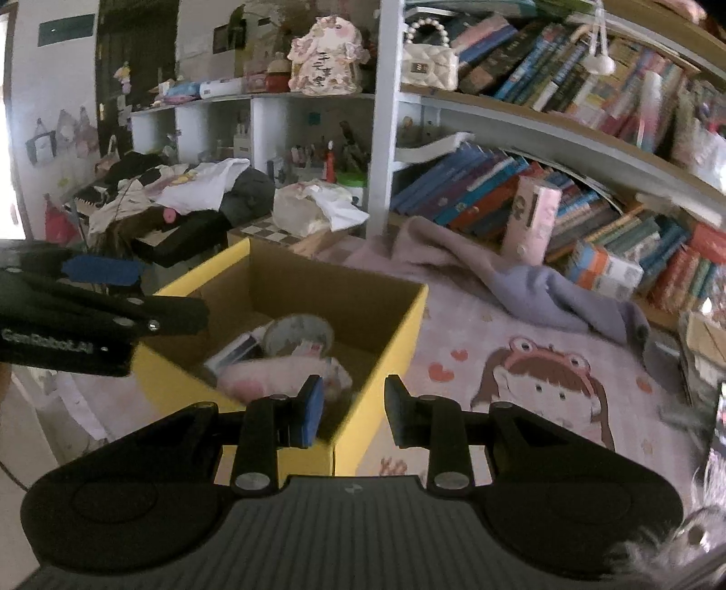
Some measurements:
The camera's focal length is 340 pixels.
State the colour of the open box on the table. The open box is yellow.
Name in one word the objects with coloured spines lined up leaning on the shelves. Books
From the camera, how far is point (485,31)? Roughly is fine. 18 inches
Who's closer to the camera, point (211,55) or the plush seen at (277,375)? the plush seen at (277,375)
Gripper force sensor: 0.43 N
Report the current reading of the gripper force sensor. 0.43 N
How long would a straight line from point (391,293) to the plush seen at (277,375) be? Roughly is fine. 6 inches
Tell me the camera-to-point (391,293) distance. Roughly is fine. 15 inches
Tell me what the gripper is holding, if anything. The gripper isn't holding anything.
